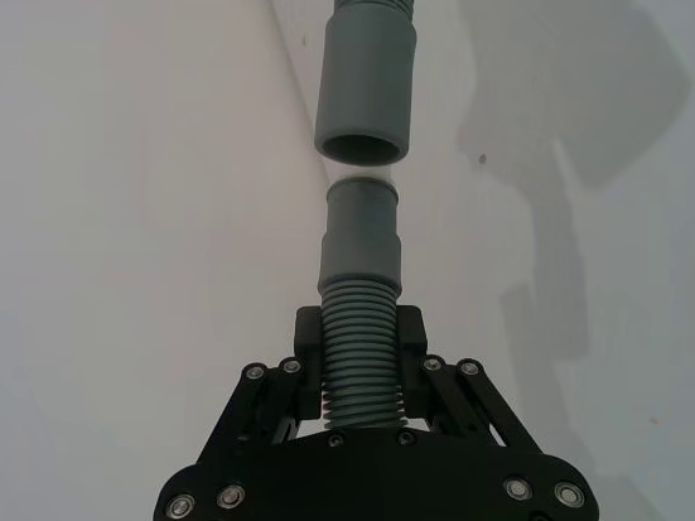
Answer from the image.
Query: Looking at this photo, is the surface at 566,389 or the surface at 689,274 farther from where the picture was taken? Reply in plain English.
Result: The surface at 566,389 sits farther back.
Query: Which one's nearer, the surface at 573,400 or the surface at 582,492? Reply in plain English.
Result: The surface at 582,492 is closer.
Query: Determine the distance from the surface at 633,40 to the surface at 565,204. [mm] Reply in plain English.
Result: About 65 mm apart.
